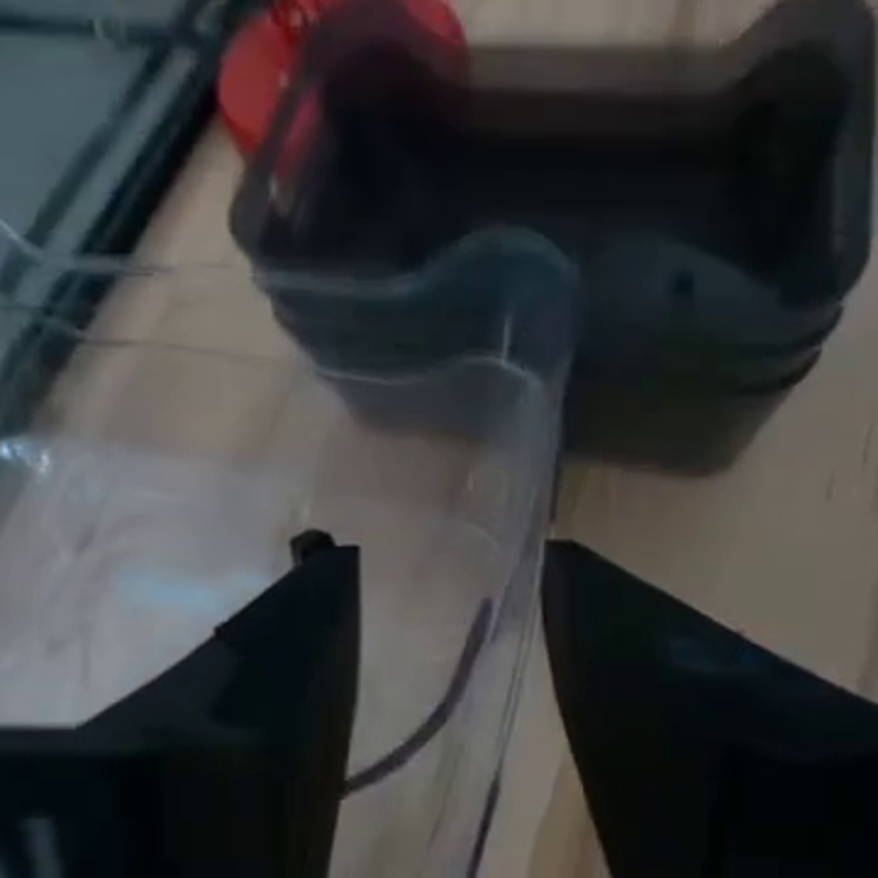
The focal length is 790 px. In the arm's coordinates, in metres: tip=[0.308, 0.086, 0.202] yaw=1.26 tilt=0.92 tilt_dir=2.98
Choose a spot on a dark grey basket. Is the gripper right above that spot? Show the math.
Dark grey basket: pixel (708, 318)
Spot straight below the gripper: (538, 798)
Error right in the picture ≈ 0.066 m
Error up in the picture ≈ 0.111 m
Picture right, in the arm's axes = (cos(yaw), sin(yaw)) = (cos(1.26), sin(1.26)) = (0.306, 0.952)
Picture up, in the arm's axes = (-sin(yaw), cos(yaw)) = (-0.952, 0.306)
Move = error right · picture right + error up · picture up = 0.066 · (0.306, 0.952) + 0.111 · (-0.952, 0.306) = (-0.085, 0.097) m
New position = tip + move = (0.308, 0.086) + (-0.085, 0.097) = (0.223, 0.183) m
Length of the move = √((-0.085)² + 0.097²) = 0.129 m
Lined up (within 0.02 m)? 0.129 ≥ 0.02, so no
